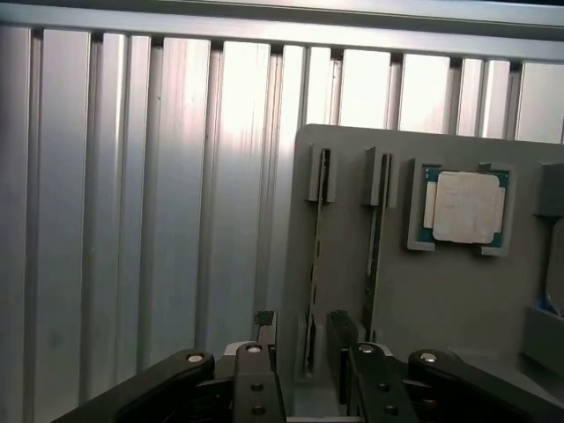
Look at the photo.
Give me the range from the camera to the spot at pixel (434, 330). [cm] 22.9cm
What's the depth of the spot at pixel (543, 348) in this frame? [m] 0.213m
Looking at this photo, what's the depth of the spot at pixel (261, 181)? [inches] 9.2in
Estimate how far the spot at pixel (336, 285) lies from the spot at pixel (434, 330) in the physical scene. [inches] 2.9in
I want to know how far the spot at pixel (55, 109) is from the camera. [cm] 23.1cm
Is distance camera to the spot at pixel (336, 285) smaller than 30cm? Yes
